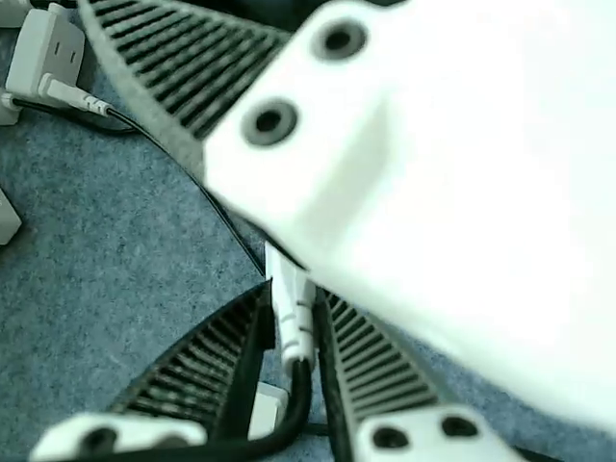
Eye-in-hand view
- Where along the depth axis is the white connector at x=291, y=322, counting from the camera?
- 118 millimetres
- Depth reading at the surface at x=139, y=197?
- 248 millimetres
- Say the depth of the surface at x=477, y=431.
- 76 millimetres
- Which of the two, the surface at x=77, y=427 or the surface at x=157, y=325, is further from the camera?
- the surface at x=157, y=325
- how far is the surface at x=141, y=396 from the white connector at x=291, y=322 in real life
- 44 millimetres
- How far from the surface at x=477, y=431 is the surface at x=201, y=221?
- 186 millimetres
